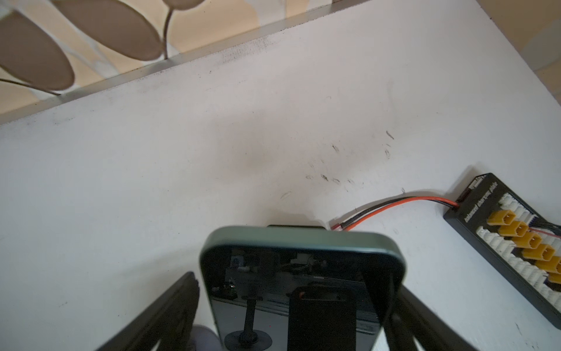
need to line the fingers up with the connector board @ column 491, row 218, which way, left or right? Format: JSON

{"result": "right"}

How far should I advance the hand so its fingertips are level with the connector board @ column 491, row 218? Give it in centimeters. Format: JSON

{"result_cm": 10.3}

